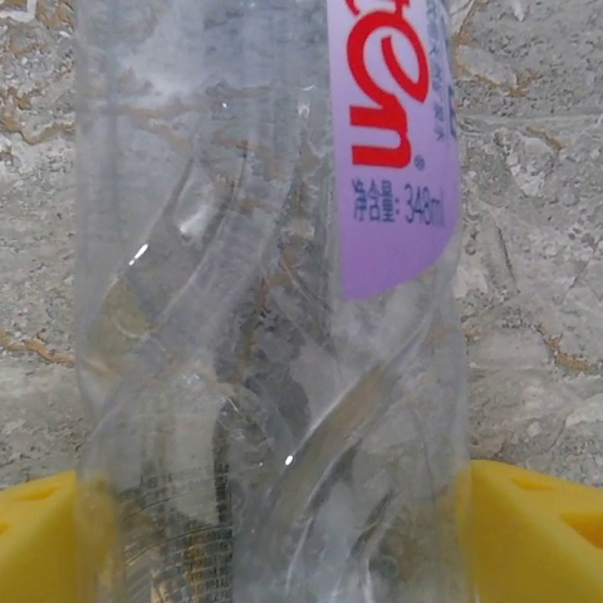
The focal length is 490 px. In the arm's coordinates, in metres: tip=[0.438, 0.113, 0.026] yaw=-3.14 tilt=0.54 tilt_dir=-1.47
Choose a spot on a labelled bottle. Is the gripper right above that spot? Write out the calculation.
Labelled bottle: pixel (271, 361)
Going straight down, the gripper lands at: (283, 487)
Error right in the picture ≈ -0.002 m
Error up in the picture ≈ 0.025 m
Picture right, in the arm's axes = (cos(yaw), sin(yaw)) = (cos(-3.14), sin(-3.14)) = (-1.000, -0.002)
Picture up, in the arm's axes = (-sin(yaw), cos(yaw)) = (0.002, -1.000)
Move = error right × picture right + error up × picture up = -0.002 × (-1.000, -0.002) + 0.025 × (0.002, -1.000) = (0.002, -0.025) m
Target = tip + move = (0.438, 0.113) + (0.002, -0.025) = (0.440, 0.088) m
Length of the move = √(0.002² + (-0.025)²) = 0.025 m
Lined up (within 0.02 m)? 0.025 ≥ 0.02, so no
